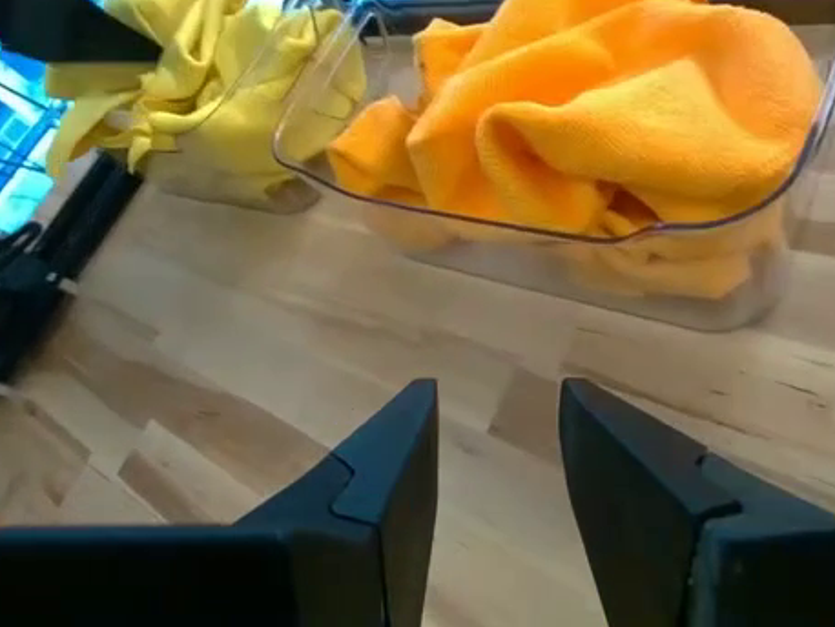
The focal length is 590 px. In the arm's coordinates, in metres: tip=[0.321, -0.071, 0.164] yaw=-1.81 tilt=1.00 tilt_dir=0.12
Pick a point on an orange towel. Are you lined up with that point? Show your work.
Orange towel: at (622, 101)
Going straight down, the gripper lands at: (685, 545)
Error right in the image ≈ 0.024 m (as if seen from straight overhead; perspective puts the point's pixel left of the landing spot)
Error up in the image ≈ 0.144 m
Image right, in the arm's axes = (cos(yaw), sin(yaw)) = (cos(-1.81), sin(-1.81)) = (-0.237, -0.972)
Image up, in the arm's axes = (-sin(yaw), cos(yaw)) = (0.972, -0.237)
Move = error right × image right + error up × image up = 0.024 × (-0.237, -0.972) + 0.144 × (0.972, -0.237) = (0.134, -0.057) m
Target = tip + move = (0.321, -0.071) + (0.134, -0.057) = (0.455, -0.128) m
Distance to move = √(0.134² + (-0.057)²) = 0.146 m
Lined up (within 0.02 m)? 0.146 ≥ 0.02, so no
